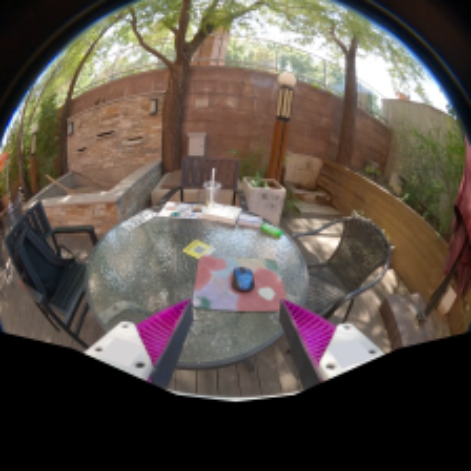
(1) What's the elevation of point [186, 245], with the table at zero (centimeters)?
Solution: 0.0 cm
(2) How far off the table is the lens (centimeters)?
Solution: 39.8 cm
